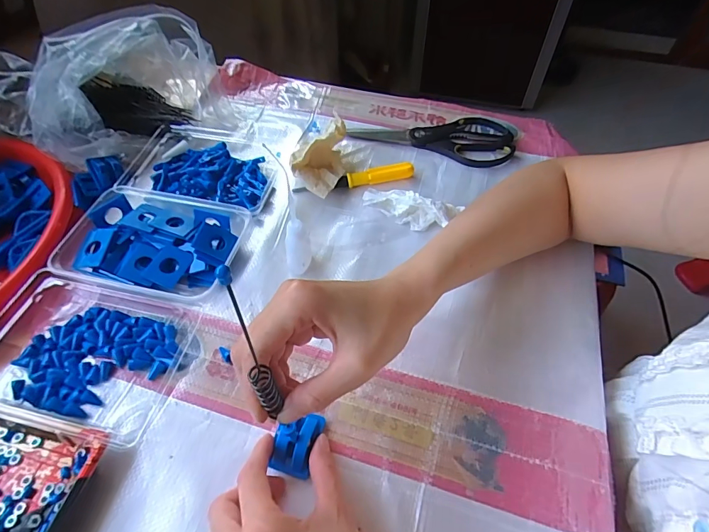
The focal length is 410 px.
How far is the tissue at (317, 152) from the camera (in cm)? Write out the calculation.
Opposite edges: (293, 176), (345, 124)
Physical size across the line of sight ≈ 8.5 cm
Apparent size = √((345 − 293)² + (176 − 124)²) = 74 px
Depth = focal length × physical size ÷ apparent size = 410 × 8.5 ÷ 74 = 47.1 cm
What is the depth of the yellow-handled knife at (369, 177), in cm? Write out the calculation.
Opposite edges: (334, 184), (414, 169)
Physical size across the line of sight ≈ 9.6 cm
Apparent size = √((414 − 334)² + (184 − 169)²) = 81 px
Depth = focal length × physical size ÷ apparent size = 410 × 9.6 ÷ 81 = 48.6 cm
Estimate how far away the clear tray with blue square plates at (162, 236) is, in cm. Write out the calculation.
Opposite edges: (72, 227), (234, 258)
Physical size across the line of sight ≈ 16.5 cm
Apparent size = √((234 − 72)² + (258 − 227)²) = 165 px
Depth = focal length × physical size ÷ apparent size = 410 × 16.5 ÷ 165 = 41.0 cm
